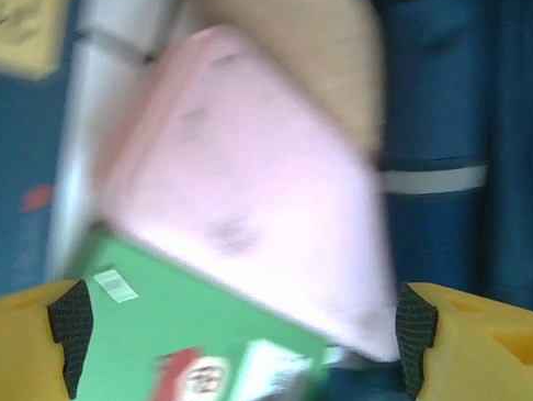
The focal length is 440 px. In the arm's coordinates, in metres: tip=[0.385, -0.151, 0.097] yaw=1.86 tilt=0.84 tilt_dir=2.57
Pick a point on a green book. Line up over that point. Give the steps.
Green book: pixel (185, 342)
Where the gripper would land: (106, 251)
Gap right in the image ≈ 0.033 m
Gap up in the image ≈ -0.040 m
Image right, in the arm's axes = (cos(yaw), sin(yaw)) = (cos(1.86), sin(1.86)) = (-0.285, 0.958)
Image up, in the arm's axes = (-sin(yaw), cos(yaw)) = (-0.958, -0.285)
Move = gap right × image right + gap up × image up = 0.033 × (-0.285, 0.958) + (-0.040) × (-0.958, -0.285) = (0.029, 0.043) m
Target = tip + move = (0.385, -0.151) + (0.029, 0.043) = (0.414, -0.108) m
Length of the move = √(0.029² + 0.043²) = 0.052 m
Lined up already (within 0.02 m)? 0.052 ≥ 0.02, so no
